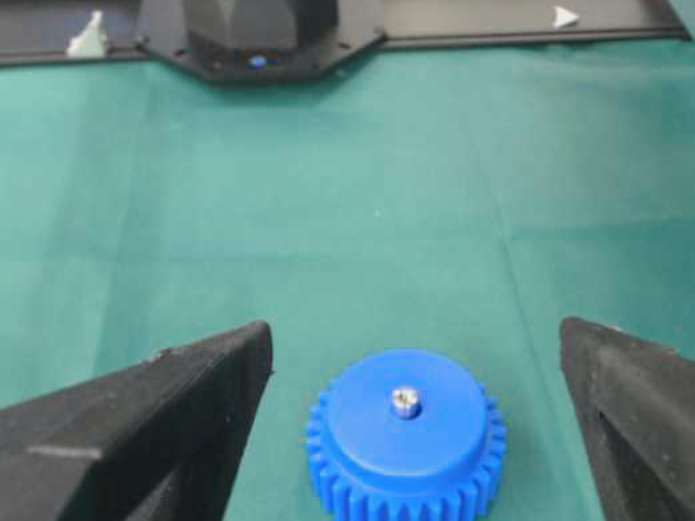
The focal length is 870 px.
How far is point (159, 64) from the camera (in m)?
0.606
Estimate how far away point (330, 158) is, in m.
0.547
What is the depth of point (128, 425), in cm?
10.1
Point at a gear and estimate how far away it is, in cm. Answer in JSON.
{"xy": [404, 430], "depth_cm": 36.7}
